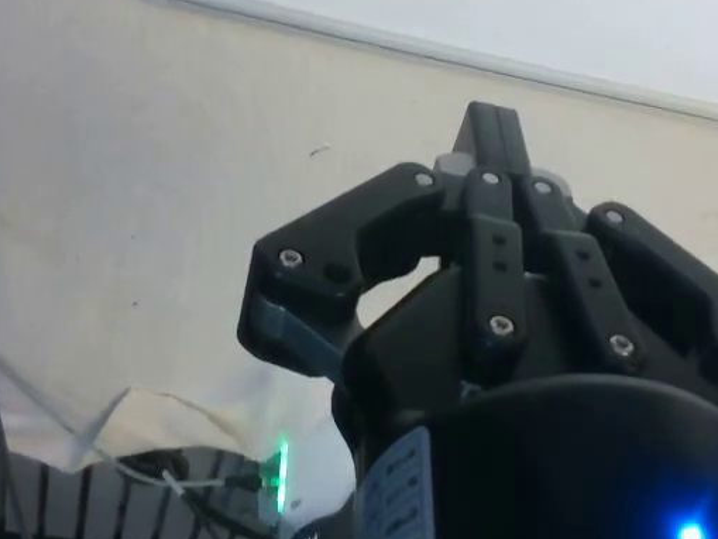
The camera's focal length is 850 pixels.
Find the real distance, not the image one, between the surface at column 112, row 322 and the surface at column 454, row 326. (in millimetres) Just the number. -> 599
In this picture, how far from the camera is the surface at column 450, row 55 (millimetres)? Just the number. -> 545
What's the distance to the surface at column 112, row 322 from the camera position (millimetres)? Just the number. -> 709
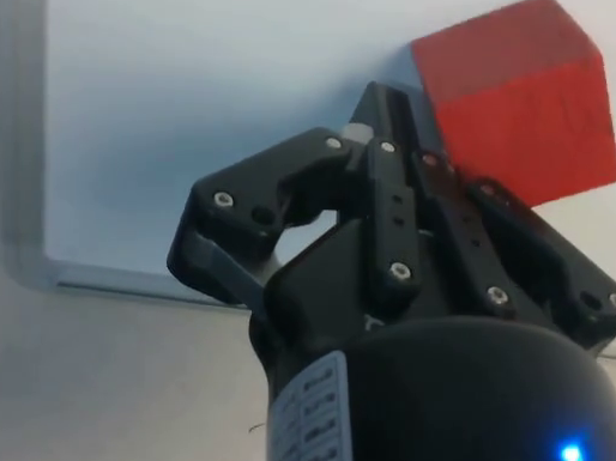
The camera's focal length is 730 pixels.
Find the real distance, not the image one, between the cube seen at column 518, row 90 and the surface at column 103, row 361. (in millimetres) Just the number. -> 248
In this picture, how far from the camera is the surface at column 372, row 61 (millimetres)? Just the number. -> 274
What's the distance to the cube seen at column 518, row 90 from the camera position (millimetres)? Just the number. -> 209
